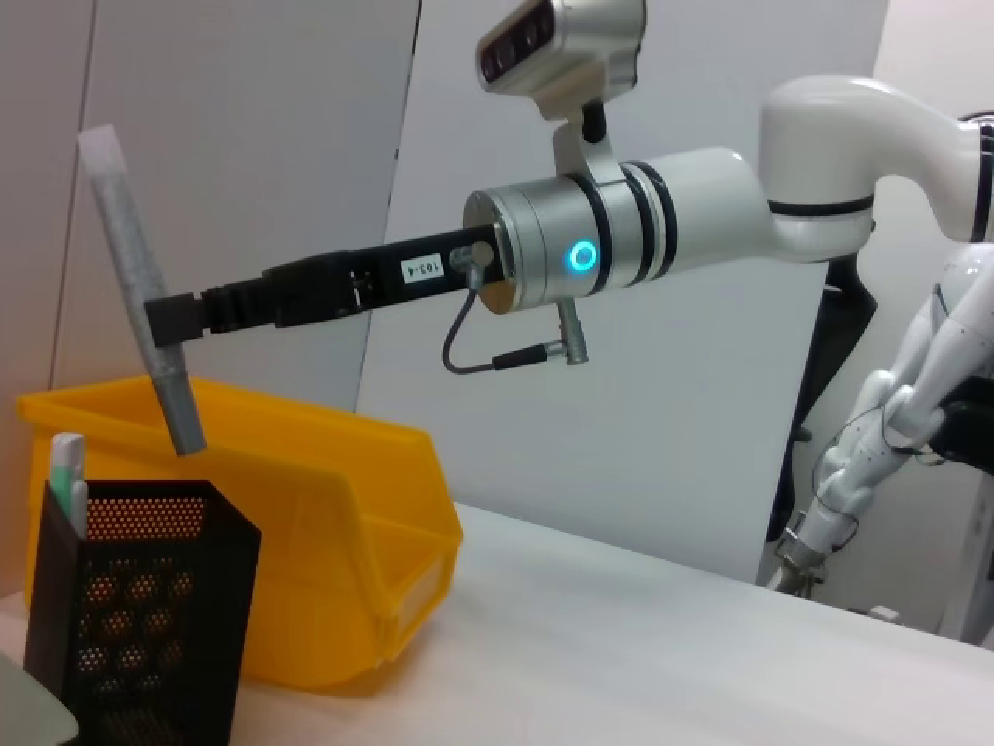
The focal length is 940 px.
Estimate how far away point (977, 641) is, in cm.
200.1
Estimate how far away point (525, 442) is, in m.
0.889
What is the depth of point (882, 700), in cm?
61.3
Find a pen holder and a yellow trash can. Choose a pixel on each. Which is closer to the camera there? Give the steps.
Pen holder: at (140, 606), depth ≈ 36.7 cm
Yellow trash can: at (344, 490), depth ≈ 45.5 cm
Compare the depths: 36.7 < 45.5
Closer: pen holder
